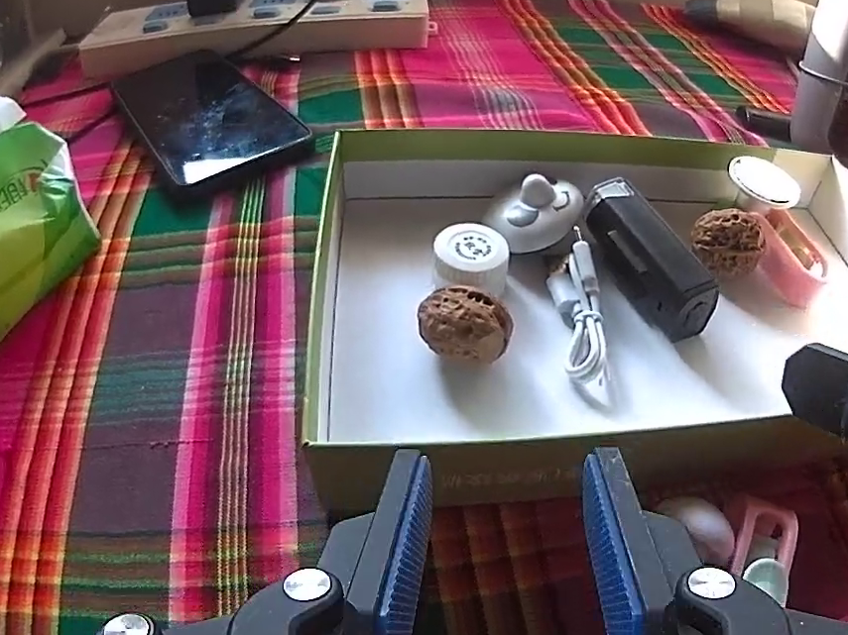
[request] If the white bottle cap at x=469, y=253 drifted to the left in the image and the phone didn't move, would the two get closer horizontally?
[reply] Yes
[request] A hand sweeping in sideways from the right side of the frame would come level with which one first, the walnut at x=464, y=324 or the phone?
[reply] The walnut
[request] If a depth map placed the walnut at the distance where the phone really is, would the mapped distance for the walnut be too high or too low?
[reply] Too high
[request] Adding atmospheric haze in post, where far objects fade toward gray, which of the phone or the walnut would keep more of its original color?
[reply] The walnut
